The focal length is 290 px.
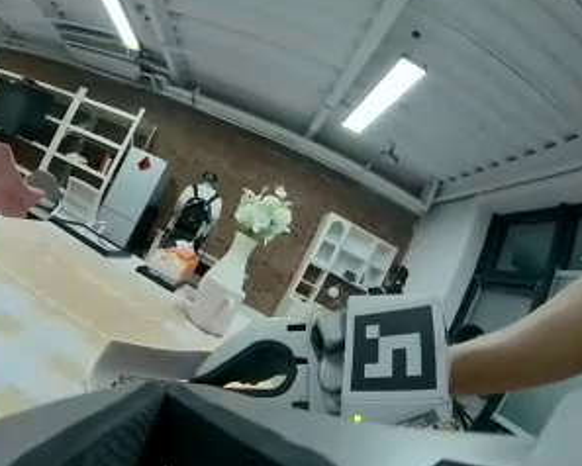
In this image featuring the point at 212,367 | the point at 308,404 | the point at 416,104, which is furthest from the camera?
the point at 416,104

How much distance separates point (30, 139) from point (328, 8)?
12.152 ft

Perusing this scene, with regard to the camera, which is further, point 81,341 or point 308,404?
point 81,341

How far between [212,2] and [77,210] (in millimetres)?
2470

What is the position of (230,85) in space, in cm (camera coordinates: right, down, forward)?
(-67.8, -195.4, 365.9)

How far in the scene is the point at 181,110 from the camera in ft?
12.336

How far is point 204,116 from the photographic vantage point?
12.574 feet

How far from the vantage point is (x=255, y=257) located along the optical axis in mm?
3912

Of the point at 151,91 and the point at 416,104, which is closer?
the point at 416,104

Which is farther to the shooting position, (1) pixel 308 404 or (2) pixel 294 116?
(2) pixel 294 116

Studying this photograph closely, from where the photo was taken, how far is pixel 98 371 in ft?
0.621

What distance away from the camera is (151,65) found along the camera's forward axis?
3308mm

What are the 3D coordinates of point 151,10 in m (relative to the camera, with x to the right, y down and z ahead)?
(-1.119, -2.182, 2.228)

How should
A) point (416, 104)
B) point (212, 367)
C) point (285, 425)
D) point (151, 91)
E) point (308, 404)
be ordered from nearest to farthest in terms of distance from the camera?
point (285, 425), point (308, 404), point (212, 367), point (416, 104), point (151, 91)

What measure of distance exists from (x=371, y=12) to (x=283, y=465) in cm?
260.2

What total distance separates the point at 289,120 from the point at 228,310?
3834 millimetres

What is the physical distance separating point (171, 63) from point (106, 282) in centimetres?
362.8

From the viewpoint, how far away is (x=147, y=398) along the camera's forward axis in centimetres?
7.5

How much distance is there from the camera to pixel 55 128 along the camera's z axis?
2.889 metres

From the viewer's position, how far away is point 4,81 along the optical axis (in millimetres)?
2458

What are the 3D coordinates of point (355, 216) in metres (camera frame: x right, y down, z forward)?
(0.862, -0.218, 4.213)

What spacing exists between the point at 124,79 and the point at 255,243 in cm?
426.2

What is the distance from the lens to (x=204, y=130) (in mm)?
3823
